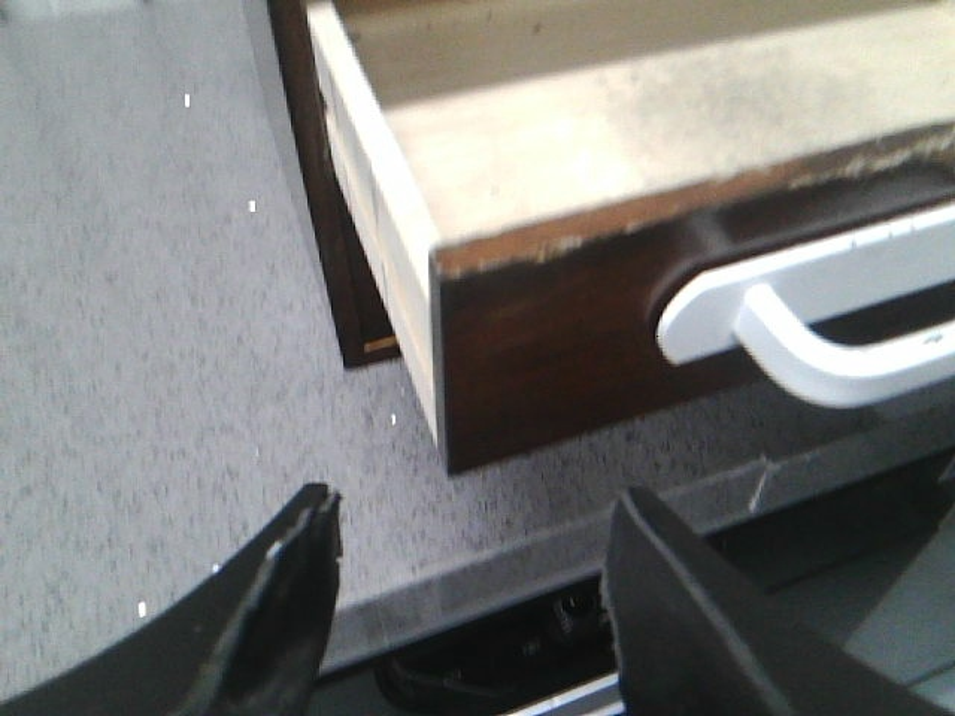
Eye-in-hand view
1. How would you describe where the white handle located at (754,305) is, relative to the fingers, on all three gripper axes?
Right: 6.7 centimeters, up: 1.5 centimeters, forward: 6.8 centimeters
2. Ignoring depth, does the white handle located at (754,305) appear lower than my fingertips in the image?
No
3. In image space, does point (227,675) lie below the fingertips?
Yes
